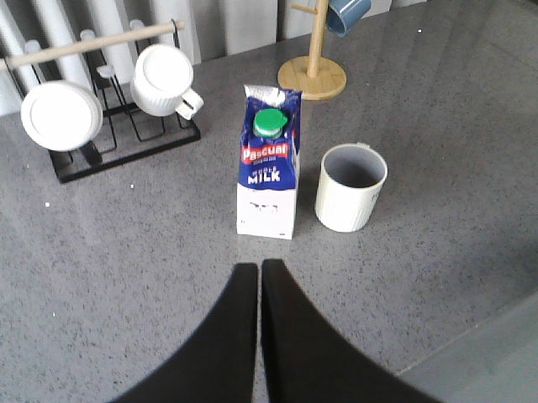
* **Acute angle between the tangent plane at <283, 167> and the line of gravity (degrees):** 14
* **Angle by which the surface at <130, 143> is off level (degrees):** 1
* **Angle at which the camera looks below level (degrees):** 52
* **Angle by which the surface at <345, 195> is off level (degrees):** 89
